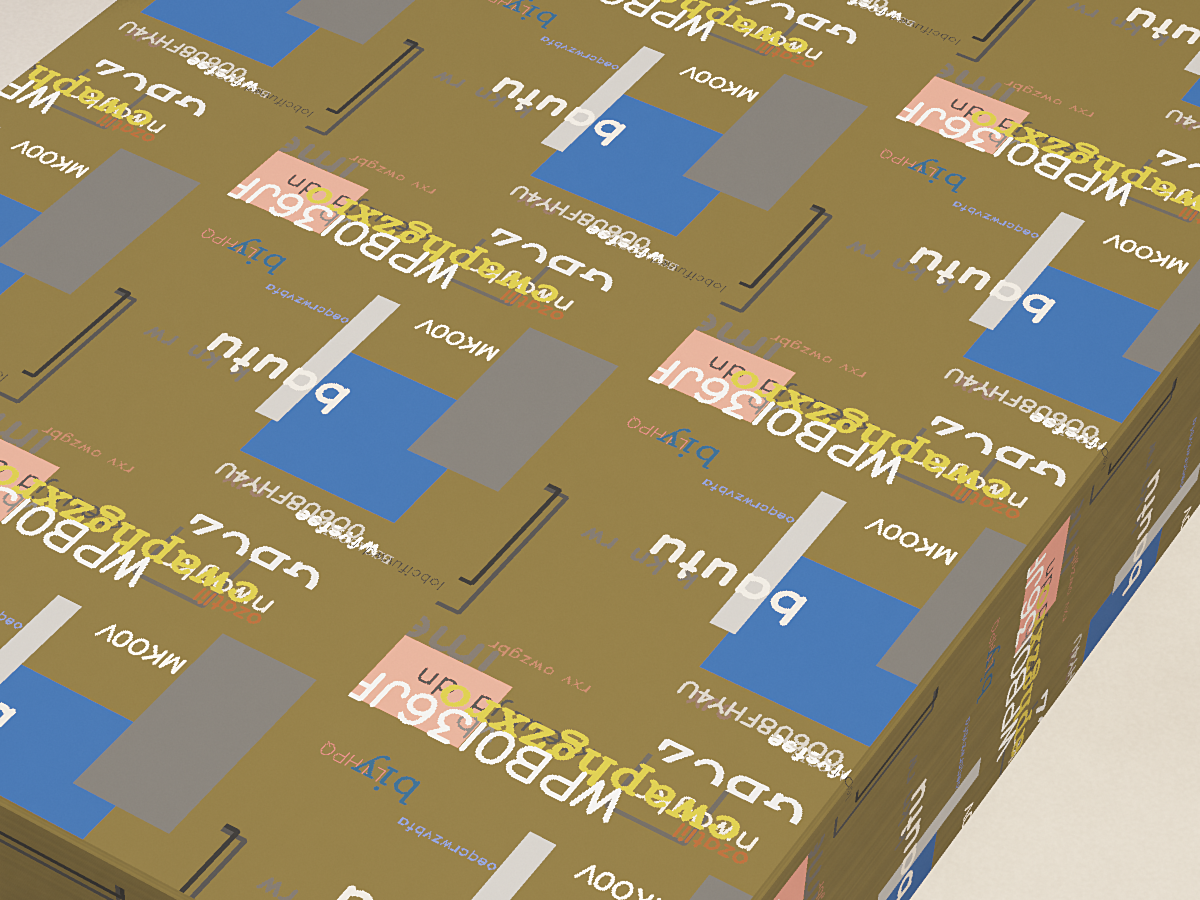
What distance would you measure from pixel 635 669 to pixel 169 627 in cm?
6.3

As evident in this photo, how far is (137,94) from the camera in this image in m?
0.56

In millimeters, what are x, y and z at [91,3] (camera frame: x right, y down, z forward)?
(-97, -85, 661)

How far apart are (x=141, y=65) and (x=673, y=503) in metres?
0.13

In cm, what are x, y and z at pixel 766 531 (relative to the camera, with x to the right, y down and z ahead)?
(2.3, 1.1, 48.7)

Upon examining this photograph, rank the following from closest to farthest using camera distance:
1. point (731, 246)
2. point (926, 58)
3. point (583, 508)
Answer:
point (583, 508), point (731, 246), point (926, 58)

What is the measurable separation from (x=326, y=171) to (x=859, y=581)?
0.387ft

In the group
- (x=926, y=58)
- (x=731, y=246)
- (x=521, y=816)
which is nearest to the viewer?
(x=521, y=816)

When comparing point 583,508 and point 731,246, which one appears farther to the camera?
point 731,246

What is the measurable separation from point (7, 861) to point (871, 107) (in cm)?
19.4

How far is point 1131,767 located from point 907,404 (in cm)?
6.8

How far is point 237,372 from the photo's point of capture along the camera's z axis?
50.8 cm

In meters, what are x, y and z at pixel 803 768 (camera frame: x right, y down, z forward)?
(0.027, 0.042, 0.455)

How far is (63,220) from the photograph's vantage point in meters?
0.53

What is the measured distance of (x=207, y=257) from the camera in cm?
52.7

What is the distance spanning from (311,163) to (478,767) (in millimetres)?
129

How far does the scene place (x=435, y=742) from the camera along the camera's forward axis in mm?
456

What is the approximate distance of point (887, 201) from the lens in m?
0.54

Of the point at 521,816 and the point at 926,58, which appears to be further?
the point at 926,58

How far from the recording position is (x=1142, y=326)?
1.714 feet

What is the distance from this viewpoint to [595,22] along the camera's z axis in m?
0.57

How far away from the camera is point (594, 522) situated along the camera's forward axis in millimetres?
487
